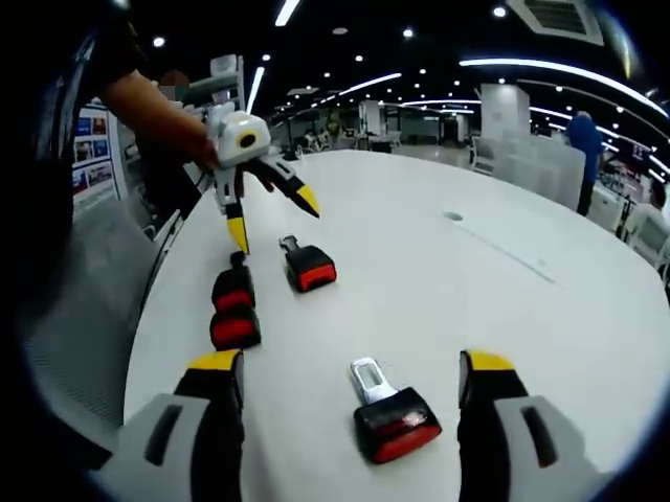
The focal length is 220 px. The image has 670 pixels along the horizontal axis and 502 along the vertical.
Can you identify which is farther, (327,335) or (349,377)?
(327,335)

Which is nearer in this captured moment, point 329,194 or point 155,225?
point 329,194

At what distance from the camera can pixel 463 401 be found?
2.93 inches

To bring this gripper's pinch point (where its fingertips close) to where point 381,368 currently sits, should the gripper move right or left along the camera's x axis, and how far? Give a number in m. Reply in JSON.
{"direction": "right", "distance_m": 0.029}

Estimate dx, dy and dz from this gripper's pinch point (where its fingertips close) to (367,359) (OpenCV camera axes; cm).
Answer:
(1.8, 2.6, 4.6)

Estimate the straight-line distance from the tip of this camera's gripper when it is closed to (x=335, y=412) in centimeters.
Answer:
6.0

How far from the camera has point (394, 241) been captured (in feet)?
1.146

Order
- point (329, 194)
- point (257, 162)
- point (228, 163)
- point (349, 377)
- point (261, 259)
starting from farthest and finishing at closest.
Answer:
point (329, 194)
point (261, 259)
point (257, 162)
point (228, 163)
point (349, 377)

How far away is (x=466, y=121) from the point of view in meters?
4.182

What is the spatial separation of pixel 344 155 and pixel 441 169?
73.7 centimetres

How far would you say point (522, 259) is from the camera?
27.0cm

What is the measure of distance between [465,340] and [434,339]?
32 mm

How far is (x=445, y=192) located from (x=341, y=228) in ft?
1.191

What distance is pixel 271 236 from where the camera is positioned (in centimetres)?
40.0

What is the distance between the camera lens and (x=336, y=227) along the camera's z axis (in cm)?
40.8

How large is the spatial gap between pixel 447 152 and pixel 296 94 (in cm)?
439.5

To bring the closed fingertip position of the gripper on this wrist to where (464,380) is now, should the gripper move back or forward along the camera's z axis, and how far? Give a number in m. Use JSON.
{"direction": "back", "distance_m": 0.044}

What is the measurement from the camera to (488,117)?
126.35 inches

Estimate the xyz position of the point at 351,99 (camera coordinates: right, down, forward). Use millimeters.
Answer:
(258, -4469, 5197)

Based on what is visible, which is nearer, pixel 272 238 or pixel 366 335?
pixel 366 335

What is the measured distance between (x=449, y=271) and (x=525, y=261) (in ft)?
0.496

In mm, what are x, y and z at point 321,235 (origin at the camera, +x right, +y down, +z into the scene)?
(-36, -34, 383)

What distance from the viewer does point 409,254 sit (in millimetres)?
312

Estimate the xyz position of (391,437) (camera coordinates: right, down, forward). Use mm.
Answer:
(29, 107, 94)

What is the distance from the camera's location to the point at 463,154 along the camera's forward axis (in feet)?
14.012

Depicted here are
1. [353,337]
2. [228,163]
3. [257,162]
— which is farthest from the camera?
[257,162]
